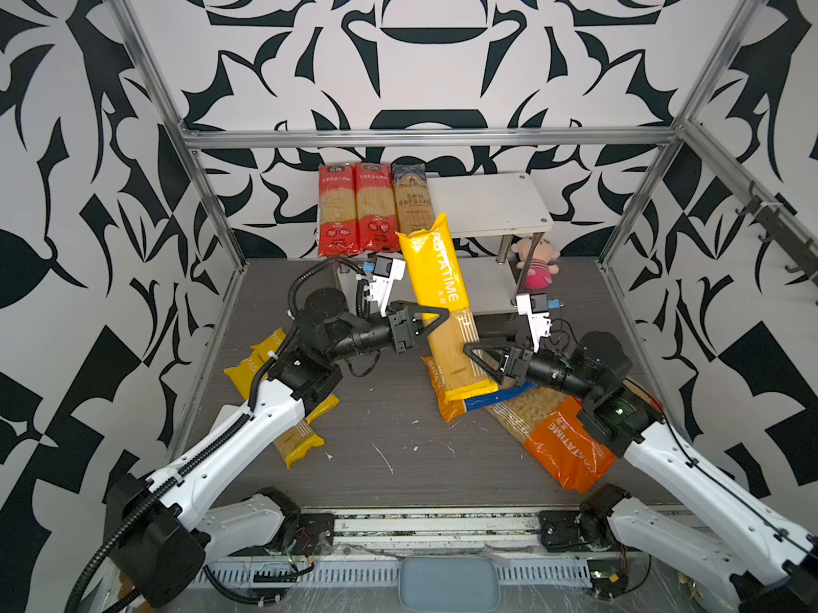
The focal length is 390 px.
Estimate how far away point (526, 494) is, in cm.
80.7
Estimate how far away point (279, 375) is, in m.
0.530
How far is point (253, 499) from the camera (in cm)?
62.7
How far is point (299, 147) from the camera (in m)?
0.999
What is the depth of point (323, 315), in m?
0.510
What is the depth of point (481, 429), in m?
0.894
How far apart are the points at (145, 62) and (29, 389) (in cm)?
67.3
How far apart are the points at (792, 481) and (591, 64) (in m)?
0.891
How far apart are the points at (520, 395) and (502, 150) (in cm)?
62.2
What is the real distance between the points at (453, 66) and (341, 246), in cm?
47.8
